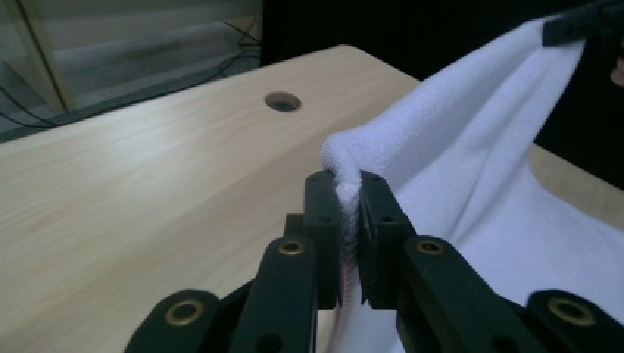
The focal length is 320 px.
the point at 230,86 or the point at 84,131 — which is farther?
the point at 230,86

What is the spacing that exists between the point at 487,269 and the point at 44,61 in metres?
1.466

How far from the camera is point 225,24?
2.049 metres

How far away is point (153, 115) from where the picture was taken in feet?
1.188

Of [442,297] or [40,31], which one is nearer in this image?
[442,297]

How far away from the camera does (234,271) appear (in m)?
0.249

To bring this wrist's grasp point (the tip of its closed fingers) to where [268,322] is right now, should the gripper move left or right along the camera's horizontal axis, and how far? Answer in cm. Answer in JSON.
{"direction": "left", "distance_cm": 1.7}

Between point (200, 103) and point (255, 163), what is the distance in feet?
0.403

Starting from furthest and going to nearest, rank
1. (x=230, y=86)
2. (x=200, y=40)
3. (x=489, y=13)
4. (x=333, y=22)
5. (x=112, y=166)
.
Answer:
1. (x=200, y=40)
2. (x=333, y=22)
3. (x=489, y=13)
4. (x=230, y=86)
5. (x=112, y=166)

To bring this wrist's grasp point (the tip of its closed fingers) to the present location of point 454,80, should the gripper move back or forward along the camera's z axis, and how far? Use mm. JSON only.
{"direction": "forward", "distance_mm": 94}

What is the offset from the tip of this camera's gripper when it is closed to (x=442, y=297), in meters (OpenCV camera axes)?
(0.013, 0.014, -0.058)

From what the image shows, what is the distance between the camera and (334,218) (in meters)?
0.081

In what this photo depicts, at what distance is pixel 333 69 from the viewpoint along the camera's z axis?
52.1 centimetres

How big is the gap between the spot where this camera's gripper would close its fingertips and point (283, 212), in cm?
19.0

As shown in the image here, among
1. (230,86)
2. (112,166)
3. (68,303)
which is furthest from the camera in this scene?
(230,86)

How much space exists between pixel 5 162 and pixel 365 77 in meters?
0.461

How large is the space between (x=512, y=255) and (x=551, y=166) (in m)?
0.213

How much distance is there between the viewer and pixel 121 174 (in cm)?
29.6

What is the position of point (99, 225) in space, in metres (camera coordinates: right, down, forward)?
(-0.171, 0.039, 0.255)

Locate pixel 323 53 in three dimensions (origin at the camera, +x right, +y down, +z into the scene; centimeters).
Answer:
(1.9, -21.6, 55.9)

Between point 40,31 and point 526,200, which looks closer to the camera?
point 526,200

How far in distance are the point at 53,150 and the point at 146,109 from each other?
10.0cm

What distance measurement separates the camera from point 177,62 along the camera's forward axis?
167.3 centimetres

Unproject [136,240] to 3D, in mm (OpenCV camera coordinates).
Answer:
(-140, 51, 252)

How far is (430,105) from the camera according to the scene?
0.191 m

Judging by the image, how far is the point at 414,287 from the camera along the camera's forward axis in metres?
0.065

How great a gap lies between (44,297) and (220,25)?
2135 mm
